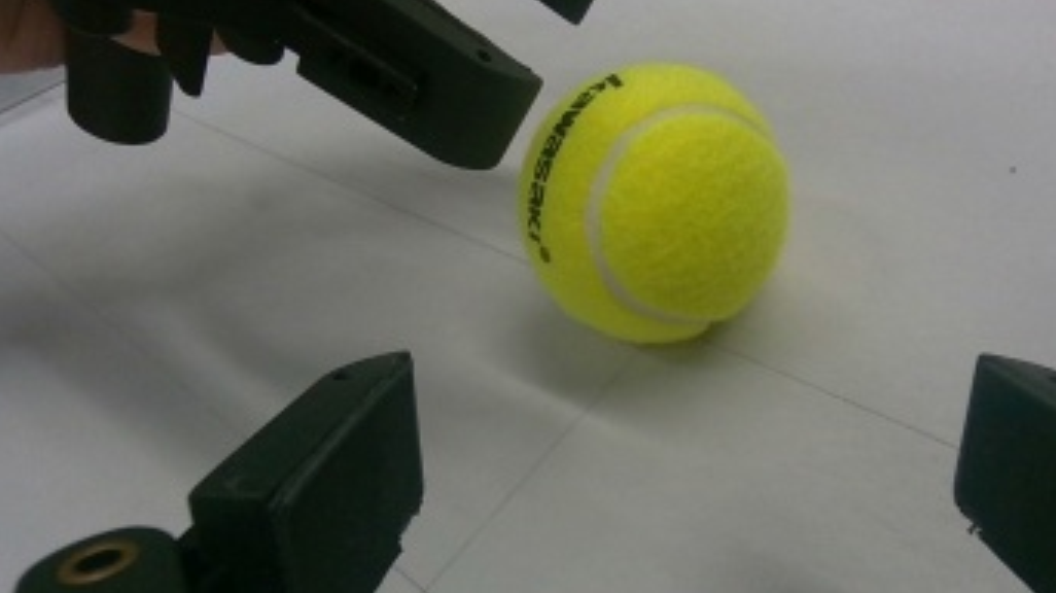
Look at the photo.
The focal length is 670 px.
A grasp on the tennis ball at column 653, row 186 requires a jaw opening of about 6 cm.
